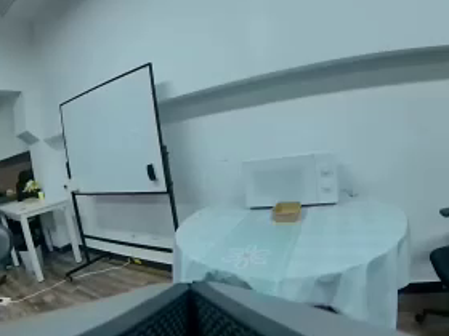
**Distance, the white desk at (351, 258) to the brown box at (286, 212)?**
They're about 0.478 metres apart.

